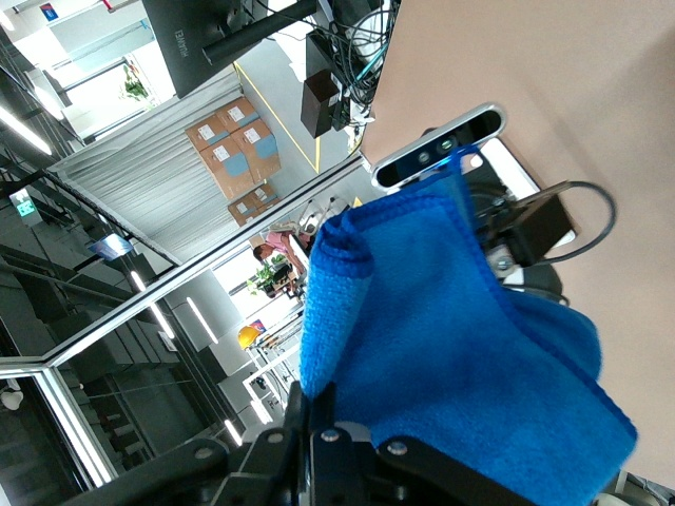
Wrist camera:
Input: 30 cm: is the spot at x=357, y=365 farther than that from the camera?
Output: nope
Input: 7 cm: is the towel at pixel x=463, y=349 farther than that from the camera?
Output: yep
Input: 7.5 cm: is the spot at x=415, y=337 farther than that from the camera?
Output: yep
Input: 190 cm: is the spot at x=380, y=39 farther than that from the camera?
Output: nope
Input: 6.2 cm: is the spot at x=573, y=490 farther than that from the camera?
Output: yep
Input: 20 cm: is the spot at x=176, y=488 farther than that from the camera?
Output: nope
